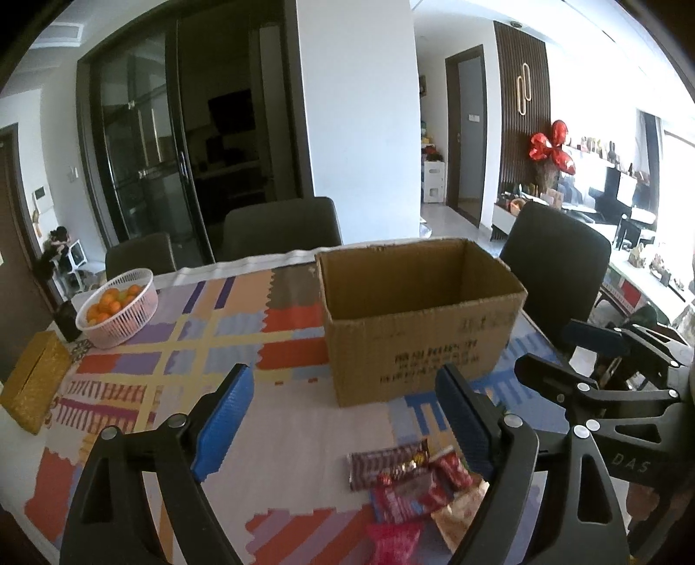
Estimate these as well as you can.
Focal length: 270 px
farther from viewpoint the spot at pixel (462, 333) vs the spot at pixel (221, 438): The spot at pixel (462, 333).
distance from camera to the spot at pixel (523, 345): 374 millimeters.
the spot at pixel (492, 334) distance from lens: 279 millimeters.
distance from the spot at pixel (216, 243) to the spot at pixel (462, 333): 1752 millimeters.
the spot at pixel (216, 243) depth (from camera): 1649 millimeters.
